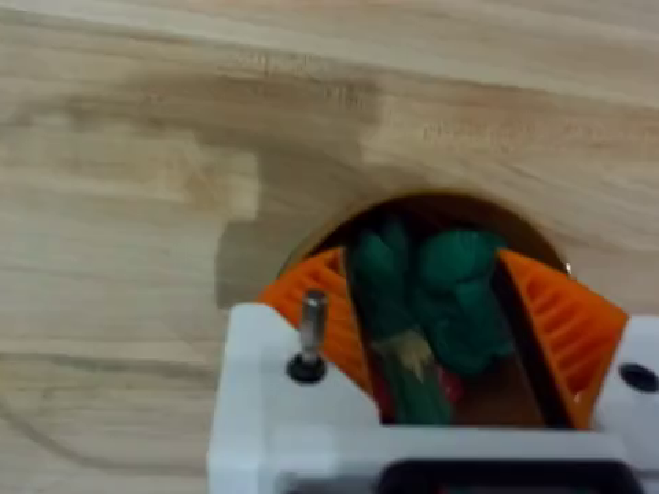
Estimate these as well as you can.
### In this picture, how far from the camera is pixel column 169, row 308? [cm]
27.7

### I'd like the distance from the camera to pixel column 346, row 162. [cm]
27.6

### I'd like the distance from the camera to pixel column 625, row 228. [cm]
33.4

### Tell me the distance from the camera to pixel column 154, row 36. [cm]
24.8

